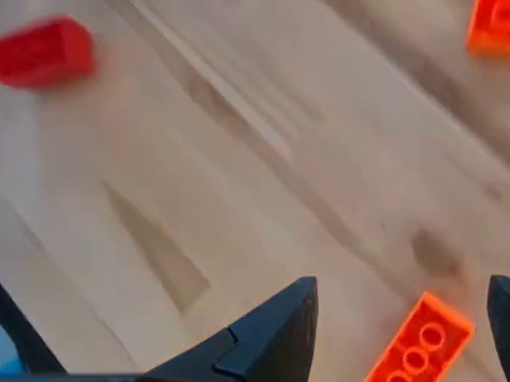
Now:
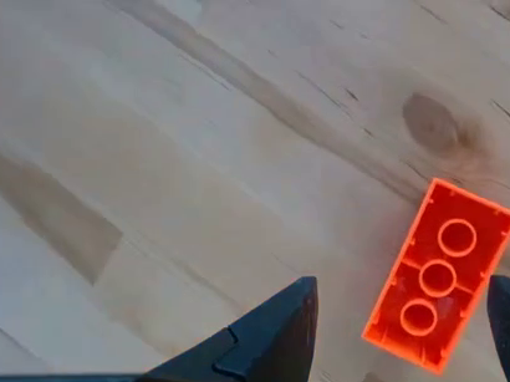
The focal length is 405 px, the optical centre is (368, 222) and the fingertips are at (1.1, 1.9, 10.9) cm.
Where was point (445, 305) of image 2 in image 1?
[417, 380]
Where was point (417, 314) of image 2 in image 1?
out of view
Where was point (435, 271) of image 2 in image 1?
[414, 357]
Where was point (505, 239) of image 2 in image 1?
[463, 343]
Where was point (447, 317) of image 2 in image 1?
out of view
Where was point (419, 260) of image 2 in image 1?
[405, 345]
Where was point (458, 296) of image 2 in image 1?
[426, 376]
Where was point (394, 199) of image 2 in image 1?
[397, 298]
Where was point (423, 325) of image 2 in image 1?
out of view
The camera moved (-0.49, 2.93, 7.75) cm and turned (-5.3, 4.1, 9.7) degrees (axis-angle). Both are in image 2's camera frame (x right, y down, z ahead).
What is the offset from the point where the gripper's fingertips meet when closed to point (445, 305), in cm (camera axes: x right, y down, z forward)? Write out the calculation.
Same point in image 1: (417, 380)
Lens distortion: small
Without the rotation = (417, 380) rotated by (5.3, -4.1, -9.7) degrees = (409, 330)
Disparity in x = 409 - 445 = -36 px
Pixels from centre = 409 - 368 = 41 px
Depth = (focal length × move right - pixels from centre × move ahead) / disparity = (405 × (-0.49) - 41 × 7.75) / (-36) = (-198.45 - 317.75) / (-36) = -516.2 / (-36) = 14.3 cm
Right of the camera = (x - centre x) × depth / focal length = (445 - 368) × 14.3 / 405 = 2.7 cm
Down from the camera = (y - centre y) × depth / focal length = (305 - 222) × 14.3 / 405 = 2.9 cm
Offset = (right, down, depth) - fingertips = (2.7, 2.9, 14.3) - (1.1, 1.9, 10.9) = (1.6, 1.0, 3.4) cm
Is that point where the fingertips would close? no
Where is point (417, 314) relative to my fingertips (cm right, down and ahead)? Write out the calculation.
Same point in image 1: out of view, so can't triangulate
Depth by eye ≈ 14.6 cm
Right of the camera = (x - centre x) × depth / focal length = (417 - 368) × 14.6 / 405 = 1.8 cm
Down from the camera = (y - centre y) × depth / focal length = (314 - 222) × 14.6 / 405 = 3.3 cm
Offset = (right, down, depth) - fingertips = (1.8, 3.3, 14.6) - (1.1, 1.9, 10.9) = (0.7, 1.4, 3.7) cm
Is that point where the fingertips would close? no
